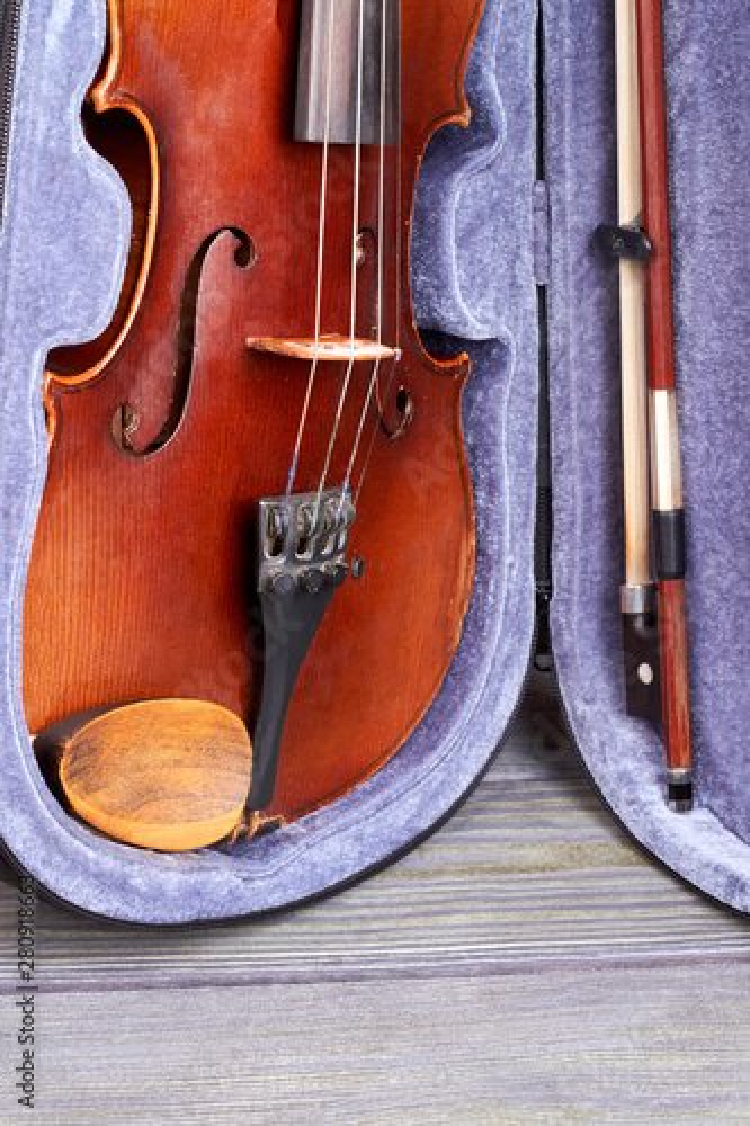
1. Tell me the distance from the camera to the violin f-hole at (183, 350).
It's 63.6 centimetres away.
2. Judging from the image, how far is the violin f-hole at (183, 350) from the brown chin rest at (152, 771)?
14.5 centimetres or so.
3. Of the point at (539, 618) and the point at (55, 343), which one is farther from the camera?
the point at (539, 618)
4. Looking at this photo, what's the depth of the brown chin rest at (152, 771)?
64.8 centimetres, roughly.
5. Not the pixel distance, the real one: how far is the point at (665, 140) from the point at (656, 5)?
approx 5.1 centimetres
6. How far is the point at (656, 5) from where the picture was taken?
I'd say 72.0 centimetres.
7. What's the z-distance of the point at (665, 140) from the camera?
That's 73.0 centimetres.
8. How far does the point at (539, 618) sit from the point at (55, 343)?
Around 25.6 centimetres.
